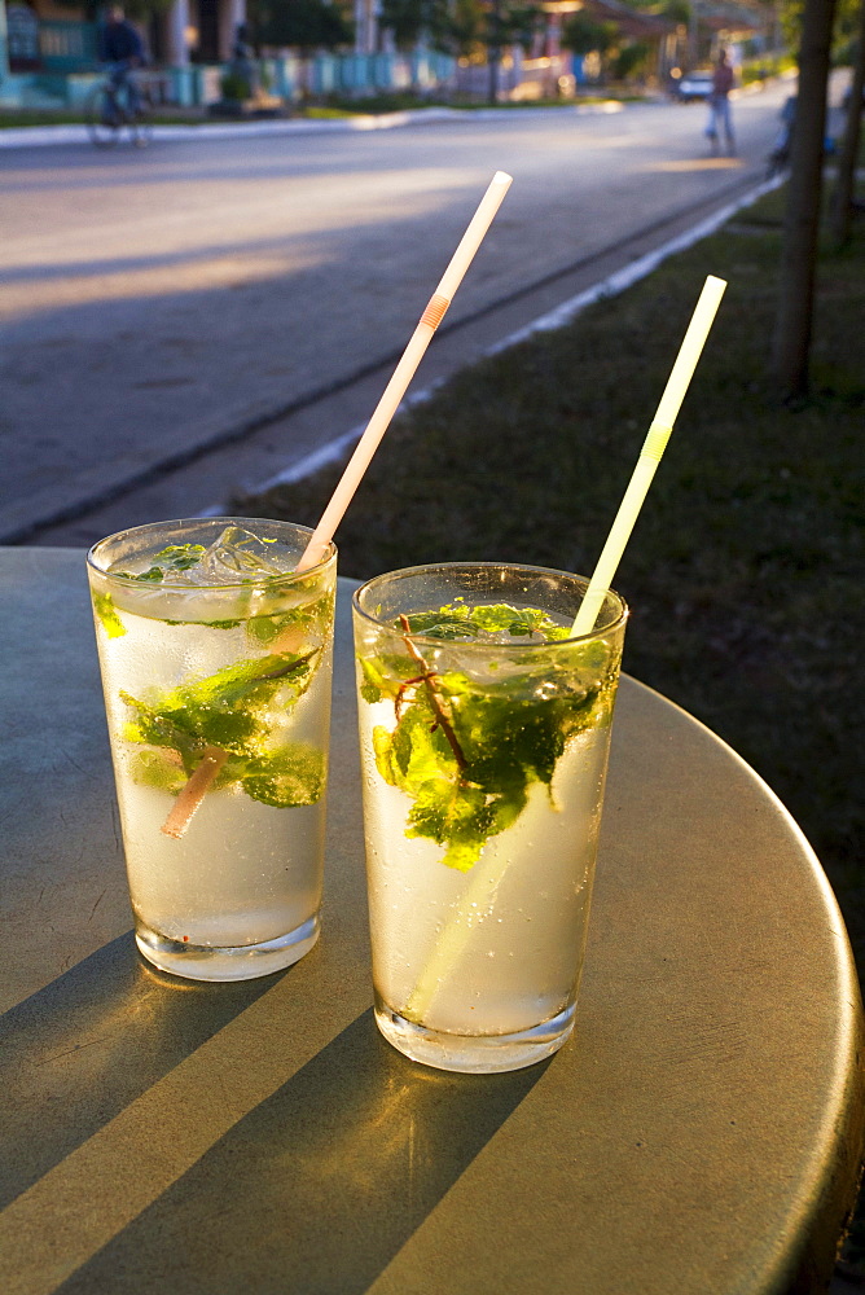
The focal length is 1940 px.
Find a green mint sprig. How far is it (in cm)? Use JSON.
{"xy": [482, 729], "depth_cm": 48.2}
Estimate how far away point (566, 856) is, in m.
0.503
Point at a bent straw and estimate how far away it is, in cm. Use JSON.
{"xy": [584, 627], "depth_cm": 49.5}
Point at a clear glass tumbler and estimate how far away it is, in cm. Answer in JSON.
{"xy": [482, 804], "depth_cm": 48.9}
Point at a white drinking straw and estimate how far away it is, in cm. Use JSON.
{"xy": [405, 369], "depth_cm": 50.0}
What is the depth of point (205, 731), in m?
0.518
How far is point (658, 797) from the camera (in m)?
0.637
